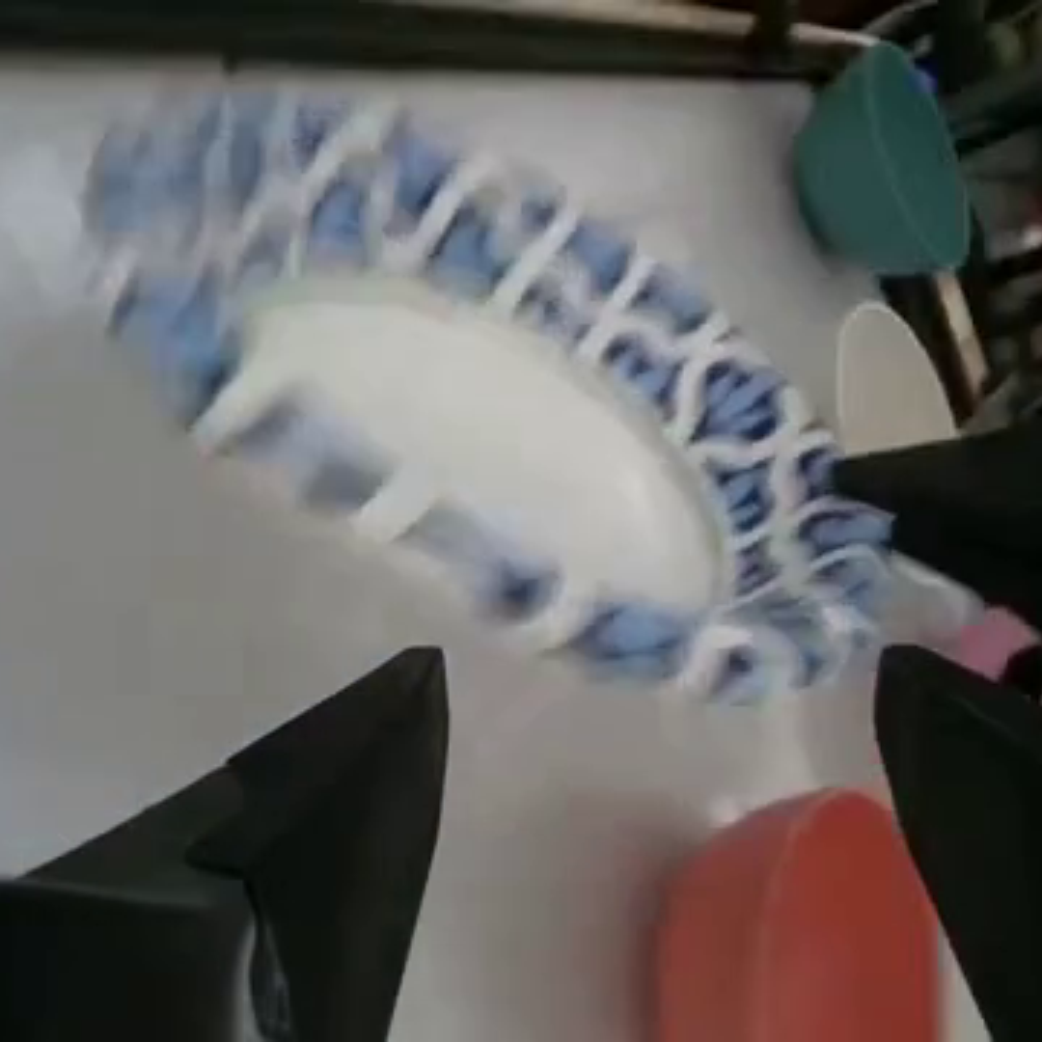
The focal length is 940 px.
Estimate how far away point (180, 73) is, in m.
0.295
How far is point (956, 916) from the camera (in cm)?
8.9
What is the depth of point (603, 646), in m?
0.181
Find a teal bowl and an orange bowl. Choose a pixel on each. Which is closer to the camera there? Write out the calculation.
Teal bowl: at (872, 154), depth ~ 59.0 cm
Orange bowl: at (762, 988), depth ~ 30.8 cm
Depths: 30.8 < 59.0
Closer: orange bowl
